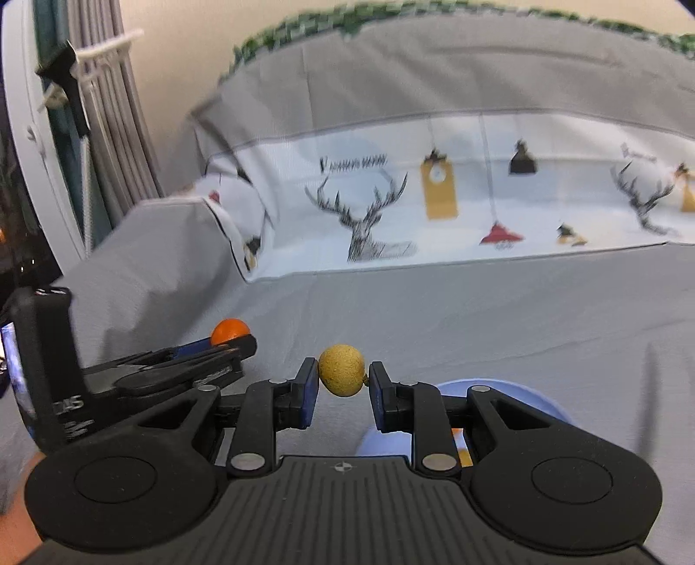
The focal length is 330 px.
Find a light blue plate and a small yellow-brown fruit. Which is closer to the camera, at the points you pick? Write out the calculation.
Light blue plate: pixel (375, 442), depth ~ 25.7 cm
Small yellow-brown fruit: pixel (341, 363), depth ~ 13.4 cm
Compare the depths: 13.4 < 25.7
Closer: small yellow-brown fruit
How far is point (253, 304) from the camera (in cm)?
50.5
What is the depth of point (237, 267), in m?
0.554
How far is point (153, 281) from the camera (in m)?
0.354
